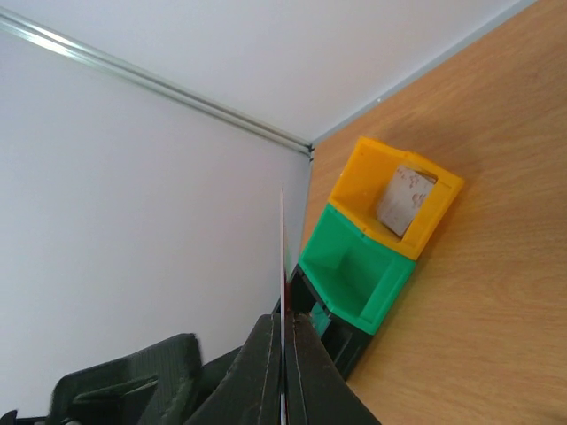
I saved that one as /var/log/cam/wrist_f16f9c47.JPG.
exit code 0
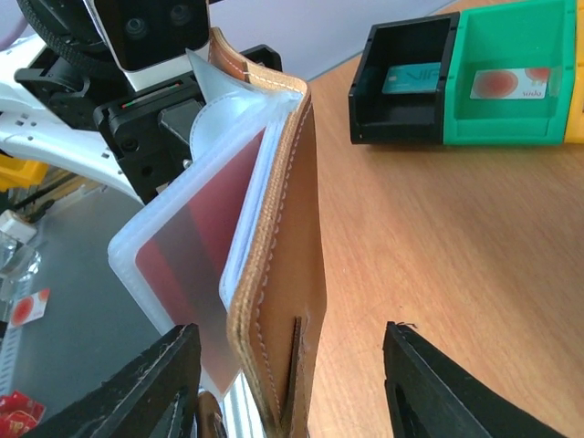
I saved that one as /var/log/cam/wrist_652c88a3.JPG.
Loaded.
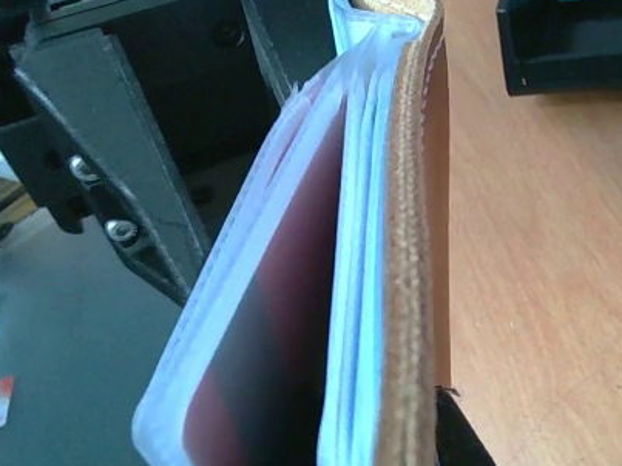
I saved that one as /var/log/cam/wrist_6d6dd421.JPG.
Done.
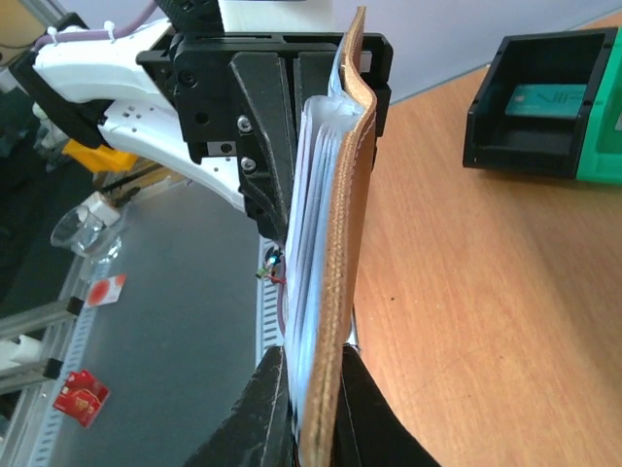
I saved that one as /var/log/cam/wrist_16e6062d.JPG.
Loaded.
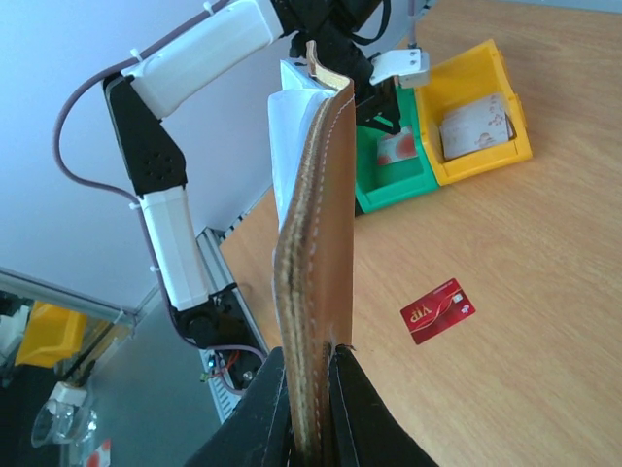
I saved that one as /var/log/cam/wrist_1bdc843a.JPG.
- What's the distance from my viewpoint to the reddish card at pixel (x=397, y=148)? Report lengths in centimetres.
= 64.9
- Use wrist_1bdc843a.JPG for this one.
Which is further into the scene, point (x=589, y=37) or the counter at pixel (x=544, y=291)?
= point (x=589, y=37)
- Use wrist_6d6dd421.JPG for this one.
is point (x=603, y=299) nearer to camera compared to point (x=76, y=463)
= Yes.
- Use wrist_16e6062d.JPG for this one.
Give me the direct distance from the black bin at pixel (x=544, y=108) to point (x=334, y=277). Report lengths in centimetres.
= 53.4
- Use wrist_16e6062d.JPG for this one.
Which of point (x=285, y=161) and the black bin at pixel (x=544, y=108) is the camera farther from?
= black bin at pixel (x=544, y=108)
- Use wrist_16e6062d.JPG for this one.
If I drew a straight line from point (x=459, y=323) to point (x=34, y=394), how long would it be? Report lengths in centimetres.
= 67.5
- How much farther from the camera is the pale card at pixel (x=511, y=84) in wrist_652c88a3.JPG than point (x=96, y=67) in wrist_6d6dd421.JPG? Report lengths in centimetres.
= 33.9
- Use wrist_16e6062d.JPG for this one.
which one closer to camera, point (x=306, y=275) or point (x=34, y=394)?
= point (x=306, y=275)
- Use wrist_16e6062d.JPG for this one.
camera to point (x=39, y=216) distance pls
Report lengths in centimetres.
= 307.8
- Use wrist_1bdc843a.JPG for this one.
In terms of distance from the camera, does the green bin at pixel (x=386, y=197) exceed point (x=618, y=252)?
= Yes.
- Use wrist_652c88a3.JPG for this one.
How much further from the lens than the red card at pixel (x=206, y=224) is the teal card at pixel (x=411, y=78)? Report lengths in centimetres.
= 44.5
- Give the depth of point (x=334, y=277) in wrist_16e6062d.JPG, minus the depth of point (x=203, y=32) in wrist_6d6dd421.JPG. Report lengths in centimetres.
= -7.4
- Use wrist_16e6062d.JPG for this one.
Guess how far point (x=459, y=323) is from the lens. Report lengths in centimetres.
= 39.9
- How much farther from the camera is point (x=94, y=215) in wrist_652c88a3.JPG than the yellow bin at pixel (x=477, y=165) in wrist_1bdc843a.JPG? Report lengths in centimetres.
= 20.2
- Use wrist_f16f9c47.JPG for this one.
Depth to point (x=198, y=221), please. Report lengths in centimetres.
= 75.9
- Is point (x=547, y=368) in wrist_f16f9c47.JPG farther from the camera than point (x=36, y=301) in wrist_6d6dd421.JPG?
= No.
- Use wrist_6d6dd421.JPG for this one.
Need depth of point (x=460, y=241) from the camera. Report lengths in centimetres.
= 46.0
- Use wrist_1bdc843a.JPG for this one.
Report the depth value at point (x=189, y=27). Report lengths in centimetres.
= 42.2
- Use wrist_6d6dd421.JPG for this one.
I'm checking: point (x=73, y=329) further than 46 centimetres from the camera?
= Yes.
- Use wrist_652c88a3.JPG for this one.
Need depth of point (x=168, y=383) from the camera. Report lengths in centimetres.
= 7.4
